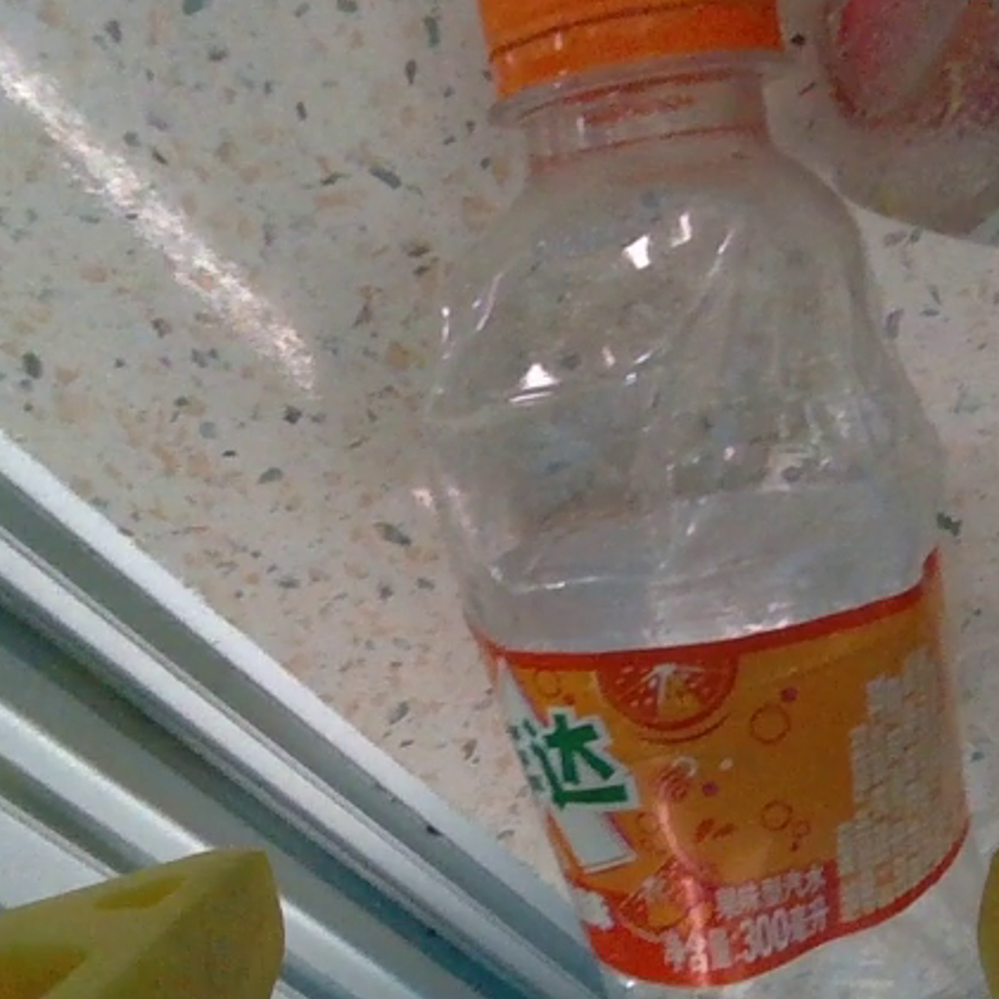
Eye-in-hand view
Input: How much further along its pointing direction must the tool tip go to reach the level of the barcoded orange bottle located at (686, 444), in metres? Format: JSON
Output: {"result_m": 0.017}
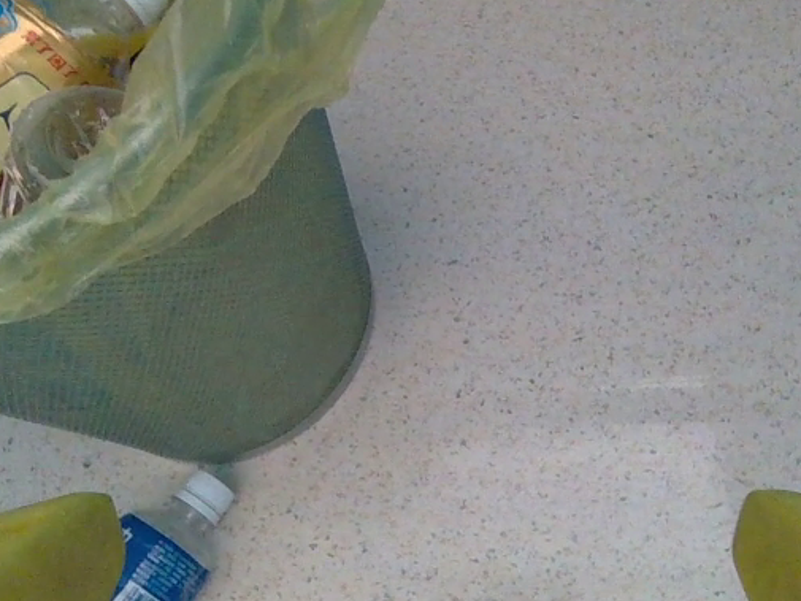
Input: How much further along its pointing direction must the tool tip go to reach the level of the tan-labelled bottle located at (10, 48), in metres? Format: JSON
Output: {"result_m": 0.160}
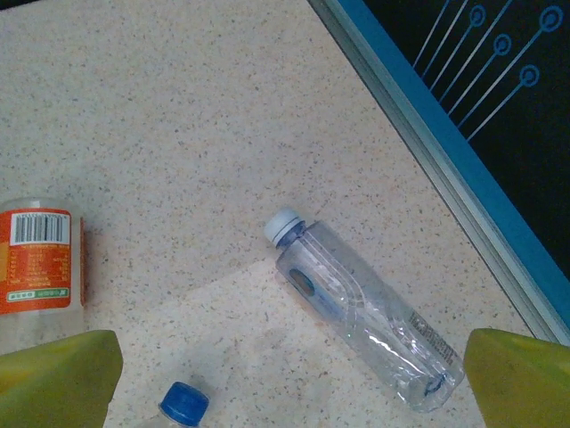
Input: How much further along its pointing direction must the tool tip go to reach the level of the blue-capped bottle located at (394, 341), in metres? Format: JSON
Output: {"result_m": 0.114}
